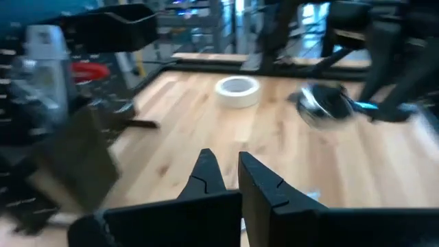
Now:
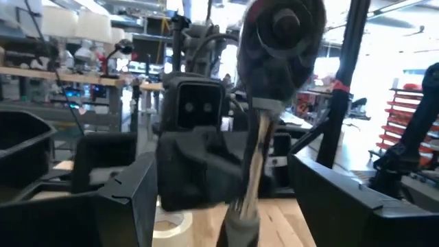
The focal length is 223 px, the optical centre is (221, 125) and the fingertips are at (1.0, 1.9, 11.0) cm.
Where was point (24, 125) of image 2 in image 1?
[137, 11]
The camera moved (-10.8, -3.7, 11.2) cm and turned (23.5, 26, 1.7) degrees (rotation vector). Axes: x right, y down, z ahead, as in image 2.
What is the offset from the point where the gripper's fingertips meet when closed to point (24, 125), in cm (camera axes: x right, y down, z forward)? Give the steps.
In image 1: (137, 11)
Lens distortion: small, but the point shifts too little to triangulate reliably
Estimated depth ≈ 21.2 cm
Right of the camera ≈ -19.0 cm
Down from the camera ≈ 0.0 cm
Offset = (right, down, depth) − fingertips = (-19.0, 0.0, 21.2) − (1.0, 1.9, 11.0) = (-20.0, -1.9, 10.2) cm
Between the fingers? no
